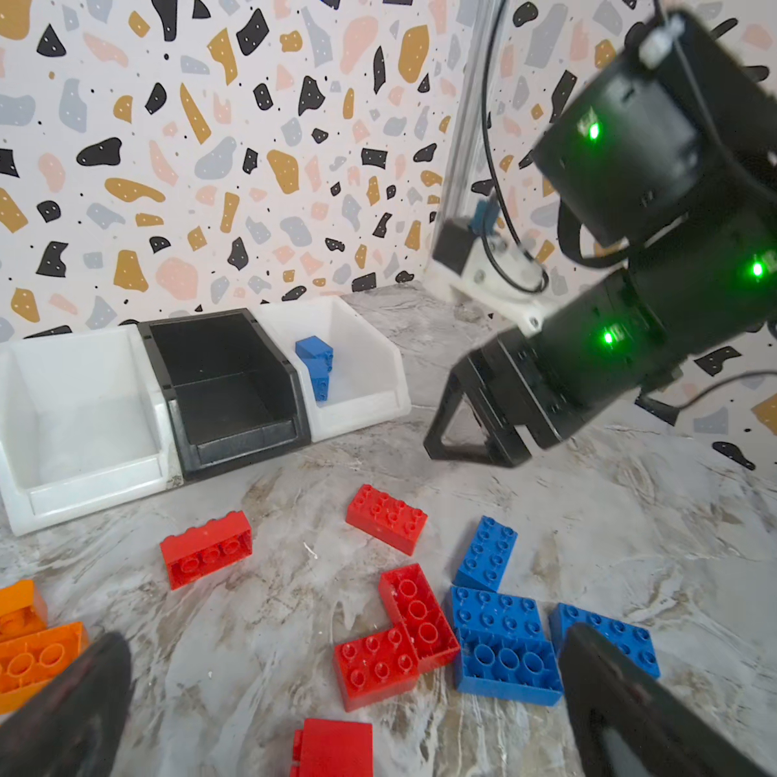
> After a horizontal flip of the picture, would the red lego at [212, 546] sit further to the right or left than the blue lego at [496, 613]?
right
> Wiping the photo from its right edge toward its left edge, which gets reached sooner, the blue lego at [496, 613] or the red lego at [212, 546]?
the blue lego
